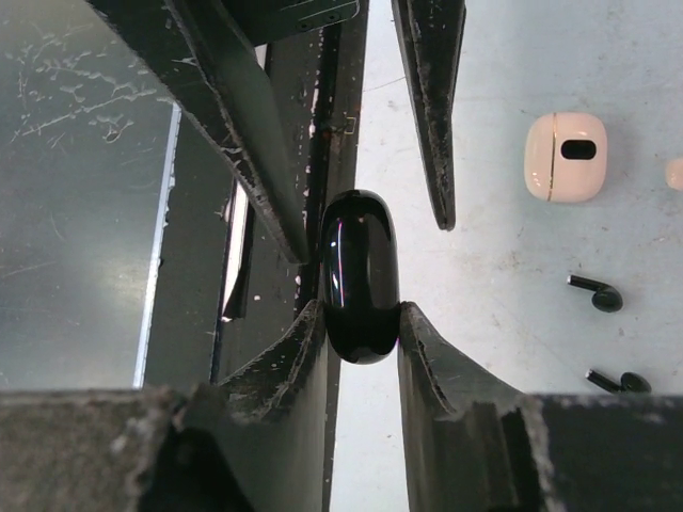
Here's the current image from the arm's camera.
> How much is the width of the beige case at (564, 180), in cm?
About 4.4 centimeters.
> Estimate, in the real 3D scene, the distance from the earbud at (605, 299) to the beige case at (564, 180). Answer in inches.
Just about 2.8 inches.
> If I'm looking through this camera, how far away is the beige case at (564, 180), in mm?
It's about 261 millimeters away.
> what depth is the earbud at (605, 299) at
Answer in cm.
I'd say 25.4 centimeters.
